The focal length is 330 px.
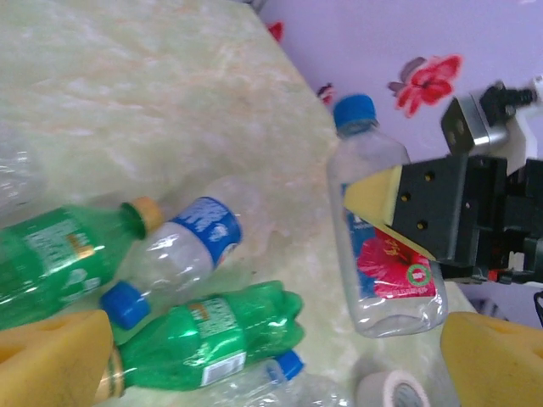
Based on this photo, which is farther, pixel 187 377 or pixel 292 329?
pixel 292 329

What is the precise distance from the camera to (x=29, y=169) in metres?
0.217

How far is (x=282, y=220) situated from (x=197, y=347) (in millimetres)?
206

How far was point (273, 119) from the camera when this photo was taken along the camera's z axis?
0.491 metres

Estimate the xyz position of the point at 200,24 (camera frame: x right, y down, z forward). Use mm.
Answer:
(-109, -277, 511)

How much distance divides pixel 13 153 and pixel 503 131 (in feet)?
1.029

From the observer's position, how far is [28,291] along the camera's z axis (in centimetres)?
18.1

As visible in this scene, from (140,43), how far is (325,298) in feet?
1.247

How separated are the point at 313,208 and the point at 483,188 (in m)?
0.264

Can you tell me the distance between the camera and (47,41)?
0.336 meters

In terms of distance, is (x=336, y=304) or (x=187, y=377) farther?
(x=336, y=304)

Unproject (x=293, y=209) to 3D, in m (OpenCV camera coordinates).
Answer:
(0.028, 0.007, 0.417)

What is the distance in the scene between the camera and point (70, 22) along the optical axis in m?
0.365

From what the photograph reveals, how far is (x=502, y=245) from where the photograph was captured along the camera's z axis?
179 mm

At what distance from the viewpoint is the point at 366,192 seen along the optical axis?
197 millimetres

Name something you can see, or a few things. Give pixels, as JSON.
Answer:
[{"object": "clear blue-capped bottle", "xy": [373, 153]}]

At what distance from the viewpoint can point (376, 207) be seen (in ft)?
0.621

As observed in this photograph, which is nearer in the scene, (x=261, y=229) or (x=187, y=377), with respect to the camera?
(x=187, y=377)
